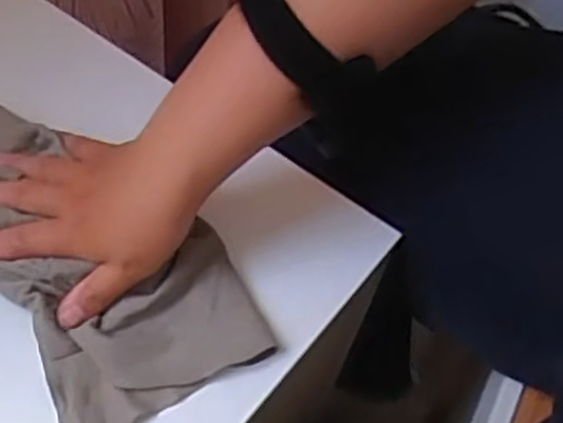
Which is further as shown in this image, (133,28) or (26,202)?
(133,28)

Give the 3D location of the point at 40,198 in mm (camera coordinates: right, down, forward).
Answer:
(-138, -7, 443)

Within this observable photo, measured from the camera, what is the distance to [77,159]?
45.6 cm

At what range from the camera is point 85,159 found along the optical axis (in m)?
0.45

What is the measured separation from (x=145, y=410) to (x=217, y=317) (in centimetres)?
6.3

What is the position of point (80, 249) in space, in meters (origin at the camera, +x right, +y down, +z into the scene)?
(-0.110, 0.021, 0.426)

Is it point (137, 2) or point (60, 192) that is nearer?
point (60, 192)

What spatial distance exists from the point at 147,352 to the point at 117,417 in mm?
37

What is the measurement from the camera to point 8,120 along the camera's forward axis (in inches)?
19.39

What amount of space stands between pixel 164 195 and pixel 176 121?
3.7cm

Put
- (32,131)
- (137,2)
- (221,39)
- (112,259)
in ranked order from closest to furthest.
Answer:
(221,39) → (112,259) → (32,131) → (137,2)

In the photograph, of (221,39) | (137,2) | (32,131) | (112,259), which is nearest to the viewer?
(221,39)

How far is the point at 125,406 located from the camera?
1.328 ft

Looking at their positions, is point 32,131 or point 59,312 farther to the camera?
point 32,131

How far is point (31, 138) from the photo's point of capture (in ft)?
1.57

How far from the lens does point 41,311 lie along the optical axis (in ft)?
1.35

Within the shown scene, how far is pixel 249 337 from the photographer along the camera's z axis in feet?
1.40

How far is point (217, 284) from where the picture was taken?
1.454 feet

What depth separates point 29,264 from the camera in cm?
42.3

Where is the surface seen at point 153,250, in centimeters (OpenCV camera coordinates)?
(-6.6, 2.0, 40.5)

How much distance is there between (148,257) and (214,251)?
53 mm

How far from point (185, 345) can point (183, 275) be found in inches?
1.51

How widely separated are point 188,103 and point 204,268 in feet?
0.34
